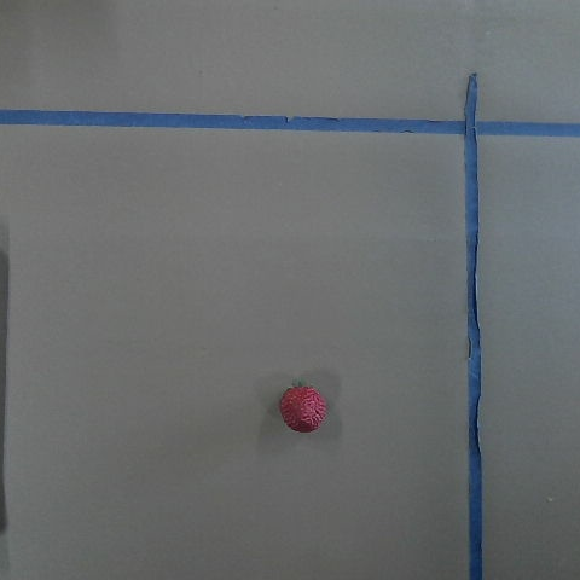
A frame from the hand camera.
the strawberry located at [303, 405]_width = 3 centimetres
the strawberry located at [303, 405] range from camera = 36 centimetres
